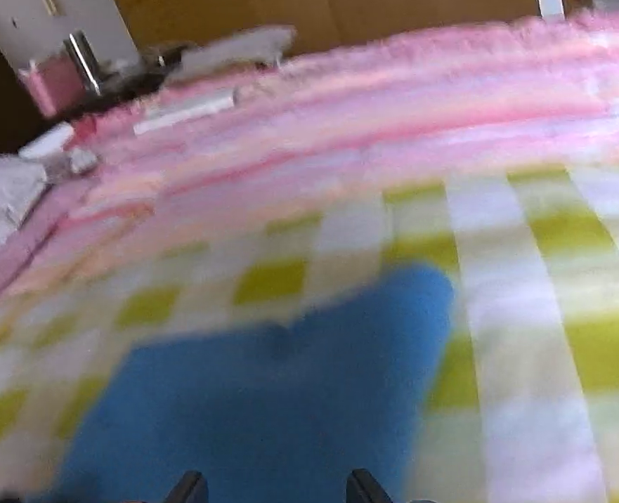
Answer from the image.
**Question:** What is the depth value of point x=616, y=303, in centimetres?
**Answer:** 27.4 cm.

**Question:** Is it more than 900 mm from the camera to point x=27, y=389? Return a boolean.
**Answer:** False

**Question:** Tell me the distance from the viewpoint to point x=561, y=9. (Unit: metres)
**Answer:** 2.050 m.

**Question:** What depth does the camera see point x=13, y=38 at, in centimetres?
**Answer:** 140.6 cm.

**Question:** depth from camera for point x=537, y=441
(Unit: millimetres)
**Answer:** 220 mm.

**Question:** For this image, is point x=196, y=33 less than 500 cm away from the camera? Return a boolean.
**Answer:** True

